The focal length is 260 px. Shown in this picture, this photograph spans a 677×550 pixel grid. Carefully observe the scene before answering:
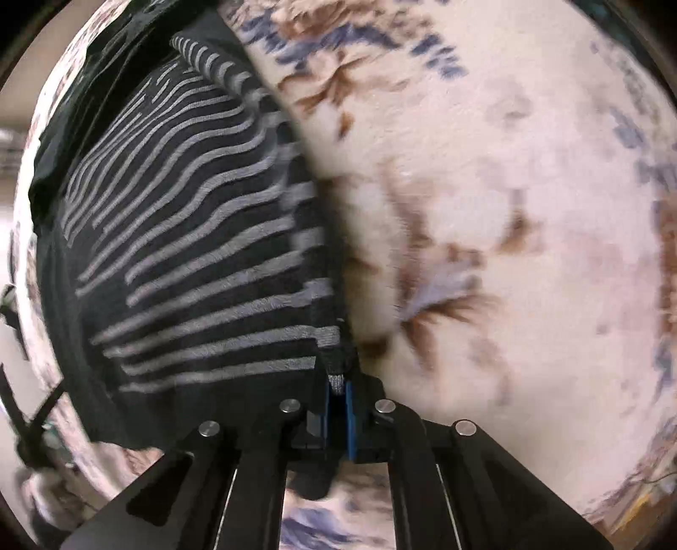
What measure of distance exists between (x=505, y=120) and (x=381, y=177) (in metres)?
0.069

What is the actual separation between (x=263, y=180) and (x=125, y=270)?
0.112 m

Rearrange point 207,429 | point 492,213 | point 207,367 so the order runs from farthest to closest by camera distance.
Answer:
1. point 207,367
2. point 492,213
3. point 207,429

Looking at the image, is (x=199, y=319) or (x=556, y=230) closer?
(x=556, y=230)

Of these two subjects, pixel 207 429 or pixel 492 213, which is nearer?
pixel 207 429

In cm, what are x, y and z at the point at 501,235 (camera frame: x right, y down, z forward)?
(6.6, -2.1, 8.7)

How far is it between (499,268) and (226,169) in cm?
13.7

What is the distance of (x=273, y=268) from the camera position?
0.114 metres

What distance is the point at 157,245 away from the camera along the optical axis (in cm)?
12.3

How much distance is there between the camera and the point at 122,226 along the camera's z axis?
0.128 m

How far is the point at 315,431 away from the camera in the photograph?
6.7cm

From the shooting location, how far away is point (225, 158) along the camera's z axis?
0.117 m

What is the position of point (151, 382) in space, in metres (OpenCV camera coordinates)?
(-0.118, 0.061, 0.126)

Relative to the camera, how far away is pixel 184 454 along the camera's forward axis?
0.050 meters

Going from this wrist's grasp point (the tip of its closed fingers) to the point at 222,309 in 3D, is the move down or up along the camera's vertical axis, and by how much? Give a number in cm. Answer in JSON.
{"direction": "up", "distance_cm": 2.6}

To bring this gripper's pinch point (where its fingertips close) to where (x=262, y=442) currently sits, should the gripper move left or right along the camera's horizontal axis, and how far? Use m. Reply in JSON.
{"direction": "left", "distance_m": 0.021}

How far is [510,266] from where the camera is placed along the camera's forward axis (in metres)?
0.086

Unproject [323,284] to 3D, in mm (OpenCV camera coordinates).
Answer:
(-5, -1, 102)

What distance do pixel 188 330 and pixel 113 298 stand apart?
7.5 cm

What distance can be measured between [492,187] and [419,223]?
0.119 feet

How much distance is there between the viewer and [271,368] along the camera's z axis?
4.54 inches

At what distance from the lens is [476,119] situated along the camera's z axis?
0.086 metres

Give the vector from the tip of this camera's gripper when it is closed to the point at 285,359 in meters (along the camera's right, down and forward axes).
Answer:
(-0.025, -0.003, -0.014)

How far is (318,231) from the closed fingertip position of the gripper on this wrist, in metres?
0.065

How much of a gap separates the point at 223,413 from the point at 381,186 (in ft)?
0.445

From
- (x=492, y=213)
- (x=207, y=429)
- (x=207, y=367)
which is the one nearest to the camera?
(x=207, y=429)

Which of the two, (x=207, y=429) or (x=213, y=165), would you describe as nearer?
(x=207, y=429)
